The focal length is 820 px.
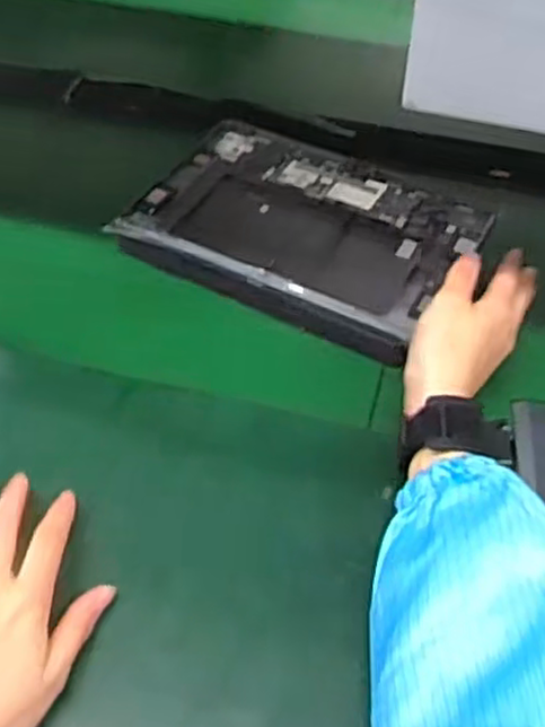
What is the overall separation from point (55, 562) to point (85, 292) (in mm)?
212

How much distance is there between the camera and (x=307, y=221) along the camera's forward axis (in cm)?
62.6

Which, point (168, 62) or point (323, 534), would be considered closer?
point (323, 534)

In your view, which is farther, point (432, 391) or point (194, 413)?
point (194, 413)

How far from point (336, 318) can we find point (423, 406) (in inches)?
4.54

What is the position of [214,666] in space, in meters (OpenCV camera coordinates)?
(-0.029, 0.151, 0.423)

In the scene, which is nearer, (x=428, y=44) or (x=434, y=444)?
(x=434, y=444)

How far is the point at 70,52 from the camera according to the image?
4.055ft

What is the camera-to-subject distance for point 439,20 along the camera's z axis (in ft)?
1.933

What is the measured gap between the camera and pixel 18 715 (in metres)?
0.389

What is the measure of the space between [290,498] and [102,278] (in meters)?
0.217

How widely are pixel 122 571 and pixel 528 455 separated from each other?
233 mm

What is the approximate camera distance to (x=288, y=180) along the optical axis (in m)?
0.653

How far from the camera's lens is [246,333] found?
0.566 metres

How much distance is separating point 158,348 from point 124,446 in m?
0.076

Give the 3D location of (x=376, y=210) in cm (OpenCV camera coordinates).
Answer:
(8.1, -11.9, 62.9)

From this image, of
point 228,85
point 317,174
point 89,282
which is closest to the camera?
point 89,282

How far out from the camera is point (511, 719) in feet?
1.083

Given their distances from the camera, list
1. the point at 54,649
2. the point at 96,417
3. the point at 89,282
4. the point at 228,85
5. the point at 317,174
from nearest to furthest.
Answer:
the point at 54,649 < the point at 96,417 < the point at 89,282 < the point at 317,174 < the point at 228,85

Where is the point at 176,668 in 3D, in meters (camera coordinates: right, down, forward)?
(-0.048, 0.152, 0.424)

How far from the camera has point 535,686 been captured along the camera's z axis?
339 millimetres

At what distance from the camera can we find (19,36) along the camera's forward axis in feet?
4.066

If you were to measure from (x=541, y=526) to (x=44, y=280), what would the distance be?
0.371m
